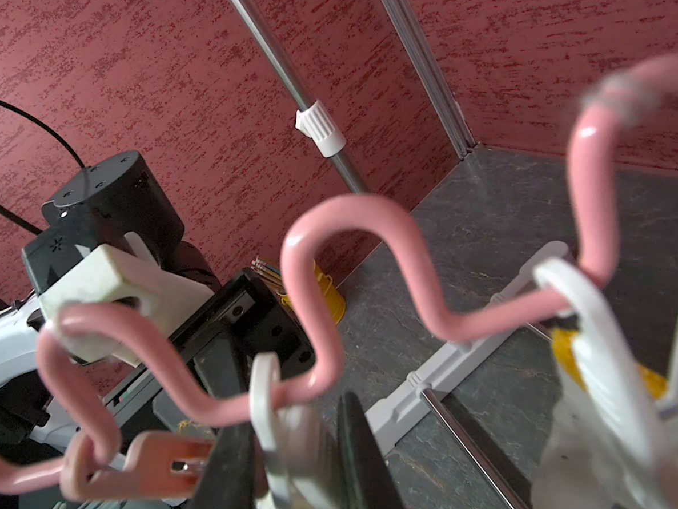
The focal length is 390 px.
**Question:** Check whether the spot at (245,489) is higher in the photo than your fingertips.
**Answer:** no

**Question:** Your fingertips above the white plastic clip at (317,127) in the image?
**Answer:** no

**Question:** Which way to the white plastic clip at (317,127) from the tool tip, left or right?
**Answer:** right

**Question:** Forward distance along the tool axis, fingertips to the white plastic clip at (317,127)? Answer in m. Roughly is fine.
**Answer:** 0.31 metres

